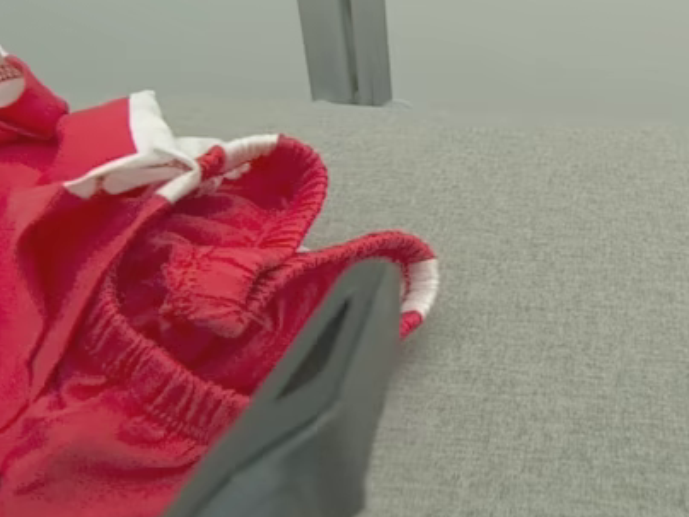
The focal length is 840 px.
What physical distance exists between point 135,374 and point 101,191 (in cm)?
4.9

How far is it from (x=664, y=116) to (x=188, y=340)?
0.604 metres

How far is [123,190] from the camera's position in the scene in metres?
0.241

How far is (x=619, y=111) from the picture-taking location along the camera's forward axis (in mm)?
735

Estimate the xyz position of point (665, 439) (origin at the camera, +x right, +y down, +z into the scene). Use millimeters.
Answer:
(95, 55, 241)

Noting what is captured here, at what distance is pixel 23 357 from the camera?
23.7 centimetres

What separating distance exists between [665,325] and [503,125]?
0.182 metres

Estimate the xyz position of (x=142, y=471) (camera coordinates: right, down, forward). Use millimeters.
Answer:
(-50, 54, 234)

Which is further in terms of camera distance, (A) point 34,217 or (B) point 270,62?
(B) point 270,62

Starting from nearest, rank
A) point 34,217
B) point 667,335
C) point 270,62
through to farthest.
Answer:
point 34,217
point 667,335
point 270,62

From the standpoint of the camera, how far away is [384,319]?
0.102 meters

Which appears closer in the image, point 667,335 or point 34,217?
point 34,217

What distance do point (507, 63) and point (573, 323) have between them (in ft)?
1.634

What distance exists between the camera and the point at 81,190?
9.42 inches

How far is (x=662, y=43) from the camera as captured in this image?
690mm

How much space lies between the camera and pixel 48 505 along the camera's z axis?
227 millimetres

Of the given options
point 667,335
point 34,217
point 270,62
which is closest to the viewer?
point 34,217

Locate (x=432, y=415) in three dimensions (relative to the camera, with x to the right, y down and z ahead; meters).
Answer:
(0.027, 0.048, 0.261)

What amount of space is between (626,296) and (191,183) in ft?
0.513

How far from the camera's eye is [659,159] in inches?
15.32

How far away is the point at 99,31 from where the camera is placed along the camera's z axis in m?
0.822

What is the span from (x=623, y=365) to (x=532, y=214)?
9.8cm
